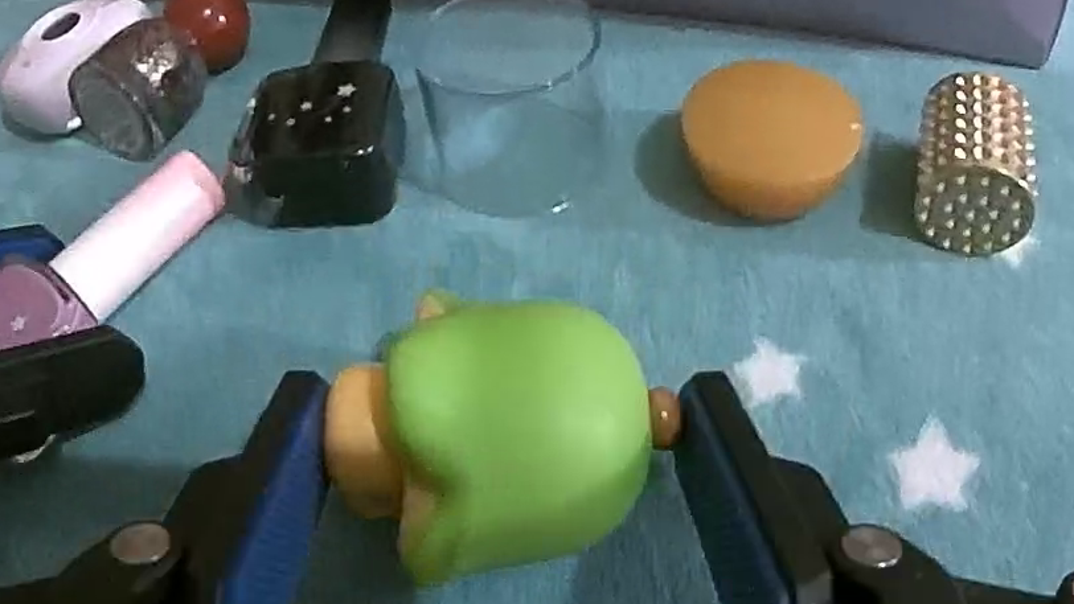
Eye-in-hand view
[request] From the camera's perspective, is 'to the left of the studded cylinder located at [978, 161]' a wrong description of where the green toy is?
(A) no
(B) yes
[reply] (A) no
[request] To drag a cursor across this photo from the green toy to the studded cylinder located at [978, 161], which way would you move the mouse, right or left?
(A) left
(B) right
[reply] (B) right
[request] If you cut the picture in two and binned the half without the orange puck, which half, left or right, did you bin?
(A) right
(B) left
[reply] (B) left
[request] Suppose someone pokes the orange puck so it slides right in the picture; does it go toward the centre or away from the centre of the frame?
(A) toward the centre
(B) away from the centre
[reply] (B) away from the centre
